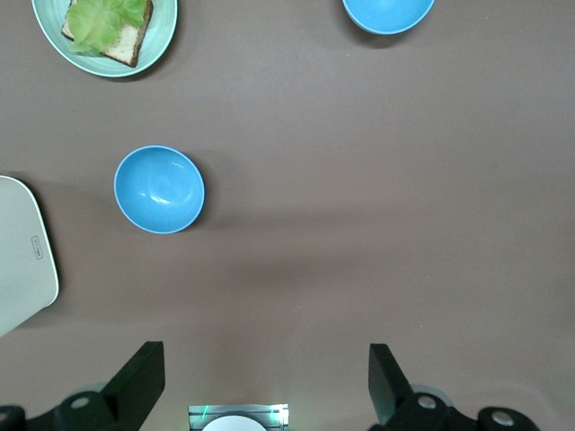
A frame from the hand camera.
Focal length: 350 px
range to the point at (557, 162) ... 58.1 cm
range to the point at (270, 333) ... 64.8 cm
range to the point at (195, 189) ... 55.3 cm
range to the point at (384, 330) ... 65.2 cm
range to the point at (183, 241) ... 60.0 cm
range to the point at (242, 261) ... 61.2 cm
